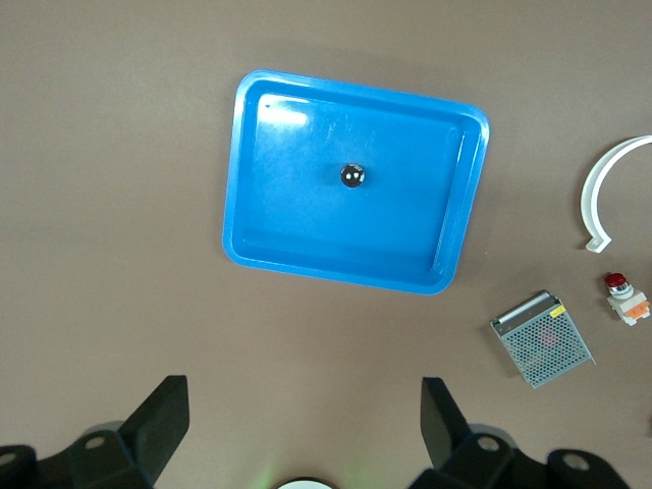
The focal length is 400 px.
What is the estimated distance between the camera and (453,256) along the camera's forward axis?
22.07 inches

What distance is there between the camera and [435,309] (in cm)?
61.3

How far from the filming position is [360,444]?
68.2cm

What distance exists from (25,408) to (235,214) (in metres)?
0.51

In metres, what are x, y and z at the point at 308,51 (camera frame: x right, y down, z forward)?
(-0.028, -0.260, 0.517)

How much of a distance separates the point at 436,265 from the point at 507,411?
0.30 meters

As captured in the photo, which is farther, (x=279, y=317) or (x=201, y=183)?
(x=279, y=317)

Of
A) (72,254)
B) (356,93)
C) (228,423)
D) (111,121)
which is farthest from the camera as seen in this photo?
(228,423)

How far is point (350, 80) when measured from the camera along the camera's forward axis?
20.71 inches

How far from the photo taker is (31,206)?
1.878 feet

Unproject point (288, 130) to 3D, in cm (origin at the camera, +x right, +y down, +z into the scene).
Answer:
(-5.6, -16.2, 54.2)

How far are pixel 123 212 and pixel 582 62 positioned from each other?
667 millimetres

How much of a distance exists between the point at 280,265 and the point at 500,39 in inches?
16.59

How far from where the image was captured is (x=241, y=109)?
0.51 m

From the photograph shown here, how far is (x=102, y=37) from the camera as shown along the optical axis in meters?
0.51

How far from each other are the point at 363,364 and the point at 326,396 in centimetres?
8.6

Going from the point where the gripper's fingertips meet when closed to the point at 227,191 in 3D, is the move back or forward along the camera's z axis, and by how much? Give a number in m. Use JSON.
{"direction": "forward", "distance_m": 0.373}

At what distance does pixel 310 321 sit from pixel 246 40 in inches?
16.11

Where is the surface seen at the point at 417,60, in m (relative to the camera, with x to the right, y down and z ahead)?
(0.116, -0.249, 0.519)

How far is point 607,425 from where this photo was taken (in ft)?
2.20

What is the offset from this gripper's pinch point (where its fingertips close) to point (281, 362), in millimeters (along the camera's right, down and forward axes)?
(-67, 121, 475)

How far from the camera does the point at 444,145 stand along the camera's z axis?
0.55 metres

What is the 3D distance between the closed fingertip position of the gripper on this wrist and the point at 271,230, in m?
0.43

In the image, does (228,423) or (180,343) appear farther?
(228,423)

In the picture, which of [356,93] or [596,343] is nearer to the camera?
[356,93]

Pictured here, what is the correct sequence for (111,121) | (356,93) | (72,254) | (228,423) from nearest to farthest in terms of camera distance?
(356,93), (111,121), (72,254), (228,423)

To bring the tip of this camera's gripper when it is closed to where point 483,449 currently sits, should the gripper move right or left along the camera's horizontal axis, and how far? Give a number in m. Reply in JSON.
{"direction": "right", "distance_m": 0.050}
